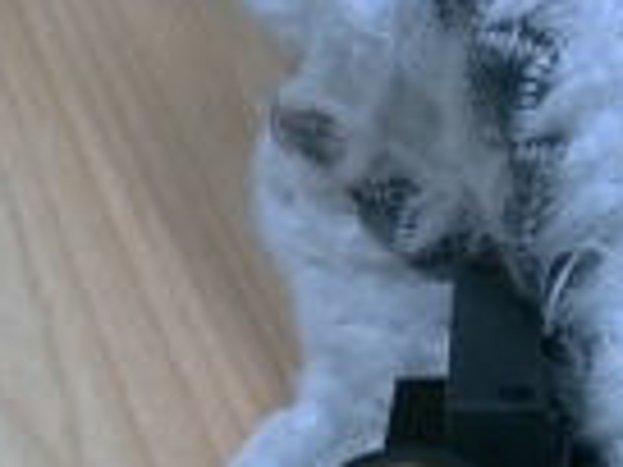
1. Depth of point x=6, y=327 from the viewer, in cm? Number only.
12.6
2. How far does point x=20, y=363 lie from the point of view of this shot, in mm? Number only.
124
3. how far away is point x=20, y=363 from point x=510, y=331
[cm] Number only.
6.6
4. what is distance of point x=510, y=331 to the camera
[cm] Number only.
8.0
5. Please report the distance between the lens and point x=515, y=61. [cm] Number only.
7.8
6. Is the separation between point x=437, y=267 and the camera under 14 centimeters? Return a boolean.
True
